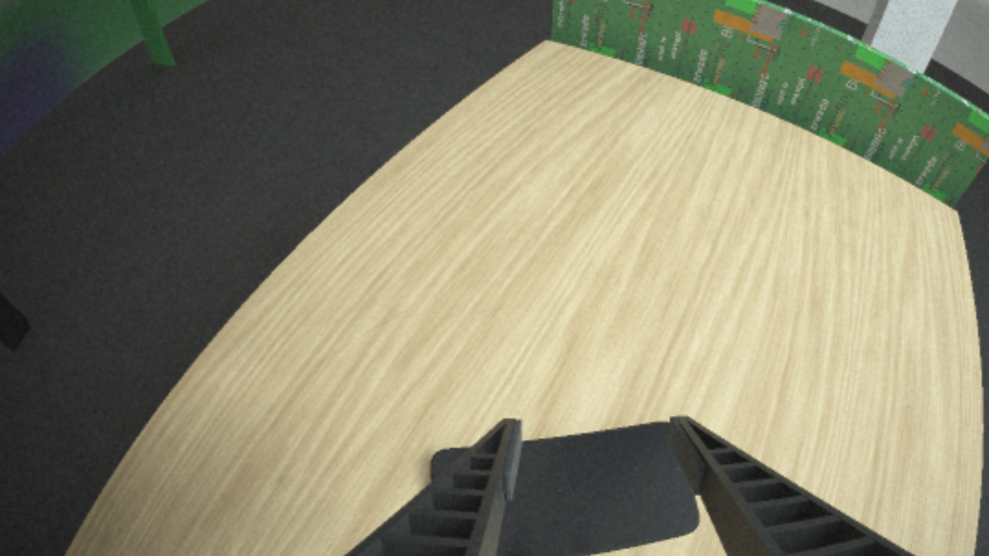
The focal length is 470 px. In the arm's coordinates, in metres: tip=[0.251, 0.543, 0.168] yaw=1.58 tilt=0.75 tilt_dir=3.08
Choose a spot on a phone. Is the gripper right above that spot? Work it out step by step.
Phone: at (591, 494)
Going straight down, the gripper lands at: (563, 505)
Error right in the image ≈ 0.015 m
Error up in the image ≈ 0.006 m
Image right, in the arm's axes = (cos(yaw), sin(yaw)) = (cos(1.58), sin(1.58)) = (-0.009, 1.000)
Image up, in the arm's axes = (-sin(yaw), cos(yaw)) = (-1.000, -0.009)
Move = error right · image right + error up · image up = 0.015 · (-0.009, 1.000) + 0.006 · (-1.000, -0.009) = (-0.006, 0.015) m
New position = tip + move = (0.251, 0.543) + (-0.006, 0.015) = (0.245, 0.558) m
Length of the move = √((-0.006)² + 0.015²) = 0.016 m
Lined up (within 0.02 m)? 0.016 < 0.02, so yes
